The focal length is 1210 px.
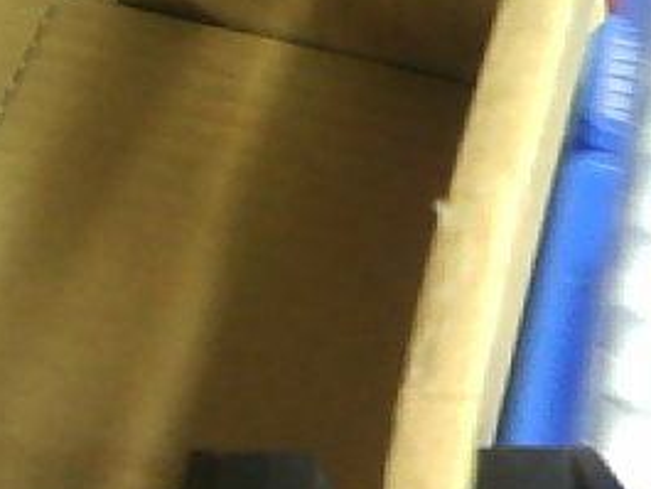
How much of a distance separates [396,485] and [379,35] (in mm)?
232

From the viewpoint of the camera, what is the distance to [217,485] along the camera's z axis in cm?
10.6

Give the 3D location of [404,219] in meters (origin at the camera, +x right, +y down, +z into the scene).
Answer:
(0.021, -0.007, 0.330)

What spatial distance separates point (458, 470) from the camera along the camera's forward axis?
0.104 m

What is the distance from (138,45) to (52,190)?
47mm

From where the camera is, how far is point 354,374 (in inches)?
12.08

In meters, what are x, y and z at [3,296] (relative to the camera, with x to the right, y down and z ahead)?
(-0.082, 0.013, 0.314)

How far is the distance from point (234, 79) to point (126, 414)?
9.7cm

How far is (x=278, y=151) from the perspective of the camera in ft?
1.089

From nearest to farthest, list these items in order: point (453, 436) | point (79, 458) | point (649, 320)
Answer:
point (453, 436), point (79, 458), point (649, 320)

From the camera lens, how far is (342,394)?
11.94 inches

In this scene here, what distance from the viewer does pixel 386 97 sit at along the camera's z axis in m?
0.333

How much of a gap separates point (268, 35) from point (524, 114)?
0.737ft

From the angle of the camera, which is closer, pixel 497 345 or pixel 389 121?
pixel 497 345

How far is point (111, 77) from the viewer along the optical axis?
1.111 feet

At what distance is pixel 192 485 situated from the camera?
10.9 cm

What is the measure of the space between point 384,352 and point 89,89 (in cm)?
11.1

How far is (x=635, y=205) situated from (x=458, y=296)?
366 mm

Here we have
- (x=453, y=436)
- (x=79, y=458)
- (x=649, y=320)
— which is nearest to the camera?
(x=453, y=436)

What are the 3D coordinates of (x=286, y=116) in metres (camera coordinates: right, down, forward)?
(-0.011, -0.035, 0.334)

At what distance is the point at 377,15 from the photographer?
12.43 inches

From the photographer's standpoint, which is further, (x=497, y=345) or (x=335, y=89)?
(x=335, y=89)
